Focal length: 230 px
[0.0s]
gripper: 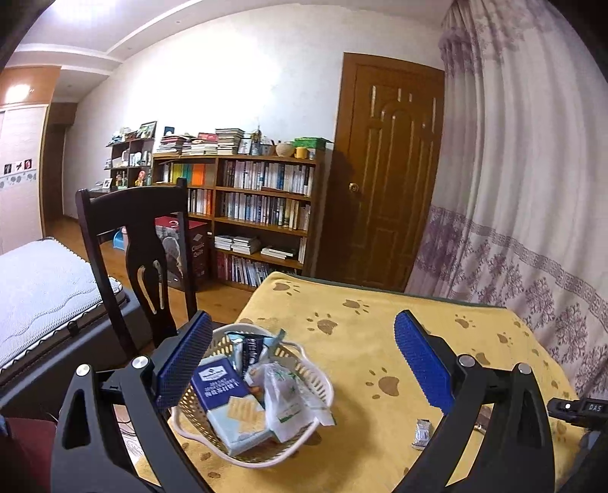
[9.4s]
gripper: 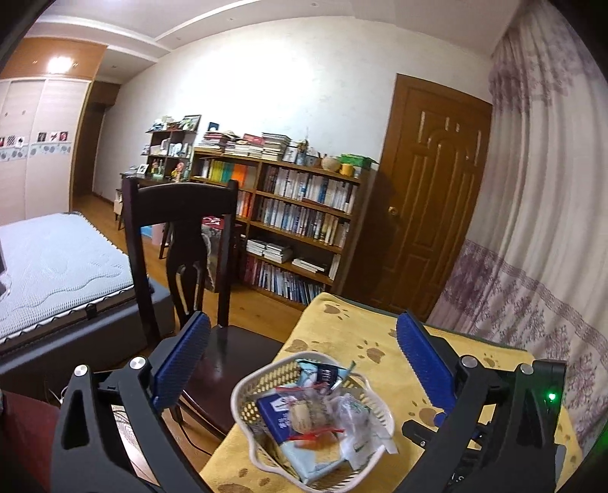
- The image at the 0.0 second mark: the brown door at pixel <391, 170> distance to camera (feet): 5.3
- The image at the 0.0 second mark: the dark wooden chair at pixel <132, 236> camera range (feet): 1.8
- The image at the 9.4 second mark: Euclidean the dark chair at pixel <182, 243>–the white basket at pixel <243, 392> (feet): 1.7
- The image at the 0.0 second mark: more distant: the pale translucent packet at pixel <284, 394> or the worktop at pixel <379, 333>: worktop
